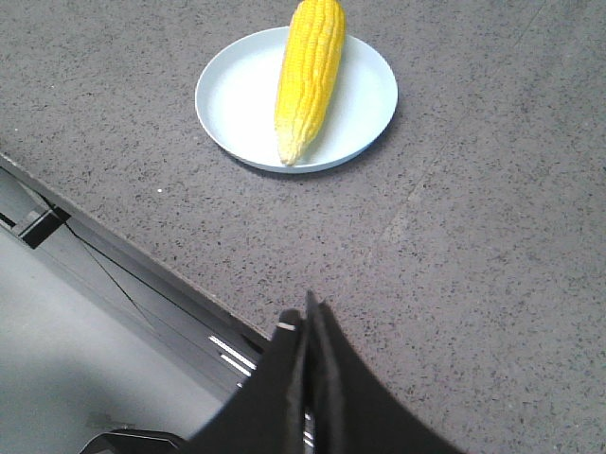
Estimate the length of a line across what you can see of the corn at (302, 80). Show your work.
Physical size ~ 4.5 cm
Edge pixels: (280, 76), (332, 87)
Apparent size = sqrt((332 - 280)**2 + (87 - 76)**2) = 53 px
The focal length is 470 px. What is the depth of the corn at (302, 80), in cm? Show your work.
Distance = focal length * physical size / apparent size = 470 * 4.5 / 53 = 39.9 cm
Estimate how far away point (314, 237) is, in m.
0.366
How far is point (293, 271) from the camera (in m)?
0.350
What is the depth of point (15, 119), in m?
0.445
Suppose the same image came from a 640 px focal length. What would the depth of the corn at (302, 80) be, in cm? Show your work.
Distance = focal length * physical size / apparent size = 640 * 4.5 / 53 = 54.3 cm
